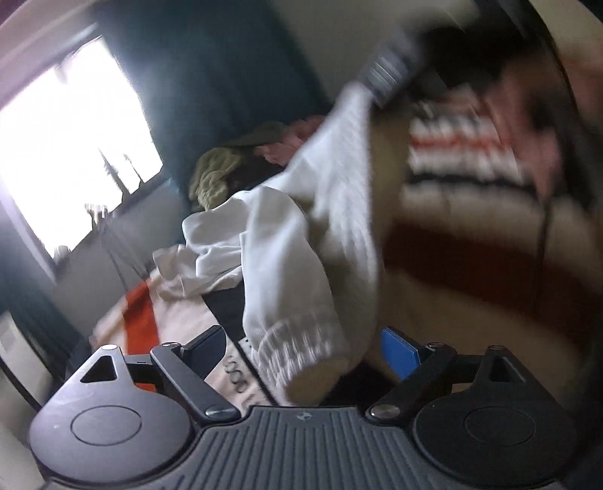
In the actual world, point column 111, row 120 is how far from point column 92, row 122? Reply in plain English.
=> 0.15 metres
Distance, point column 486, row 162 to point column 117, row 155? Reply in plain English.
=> Just about 2.03 metres.
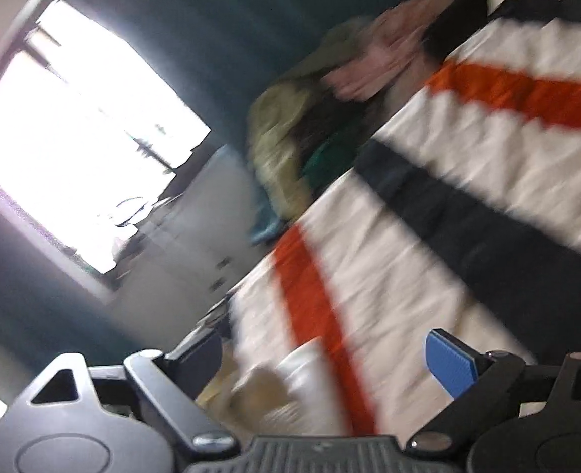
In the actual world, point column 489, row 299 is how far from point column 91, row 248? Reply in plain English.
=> 2.15 metres
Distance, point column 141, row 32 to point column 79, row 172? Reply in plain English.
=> Just about 0.85 metres.
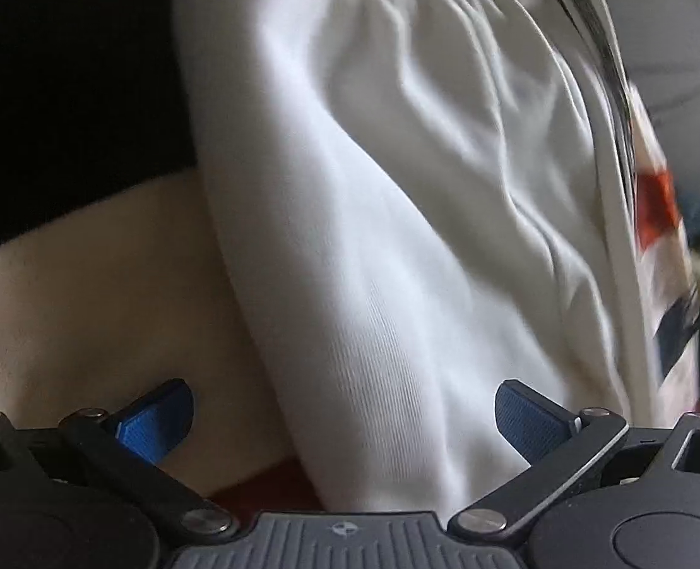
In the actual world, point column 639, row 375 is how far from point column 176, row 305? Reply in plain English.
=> 0.37 metres
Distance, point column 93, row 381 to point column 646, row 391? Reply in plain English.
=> Just about 0.40 metres.
